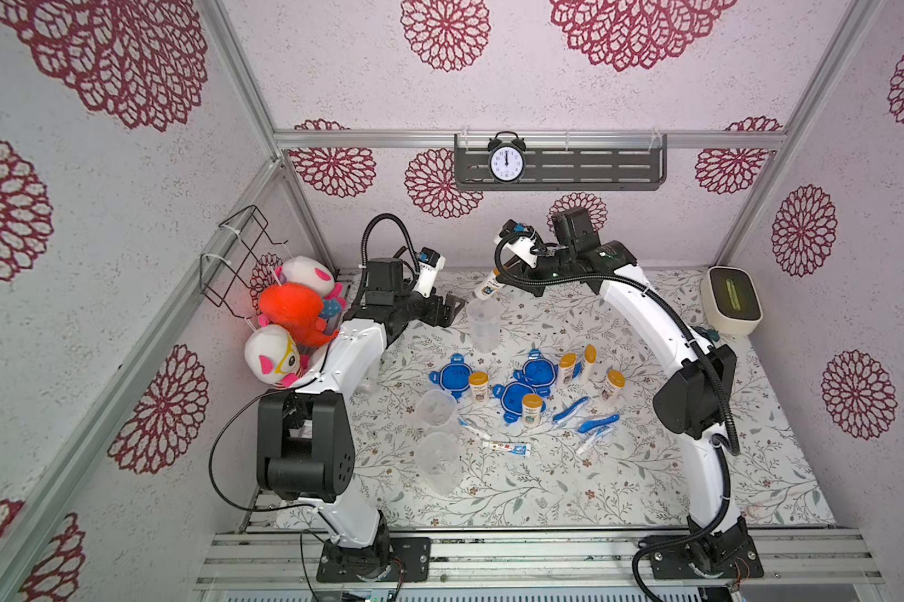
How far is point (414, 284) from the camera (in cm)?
78.8
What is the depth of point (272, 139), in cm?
92.7
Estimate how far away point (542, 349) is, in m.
1.07
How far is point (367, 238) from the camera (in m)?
0.70
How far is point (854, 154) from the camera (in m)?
0.80
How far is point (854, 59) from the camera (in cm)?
80.2
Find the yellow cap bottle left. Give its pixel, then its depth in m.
(479, 380), 0.869 m
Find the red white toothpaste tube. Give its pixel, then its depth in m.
(516, 450), 0.876 m
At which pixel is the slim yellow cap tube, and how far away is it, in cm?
(590, 349), 91.9 cm
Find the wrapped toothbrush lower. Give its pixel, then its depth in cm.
(590, 441), 89.0 cm
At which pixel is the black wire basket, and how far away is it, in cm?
(223, 277), 76.9 cm
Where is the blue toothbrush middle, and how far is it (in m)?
(587, 425), 0.916 m
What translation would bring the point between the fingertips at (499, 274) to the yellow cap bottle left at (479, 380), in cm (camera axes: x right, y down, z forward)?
-4.4, 22.4, 2.2
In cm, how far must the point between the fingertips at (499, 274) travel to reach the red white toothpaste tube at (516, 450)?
37.8
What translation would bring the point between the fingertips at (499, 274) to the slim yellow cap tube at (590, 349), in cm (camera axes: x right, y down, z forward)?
20.4, 16.4, 7.2
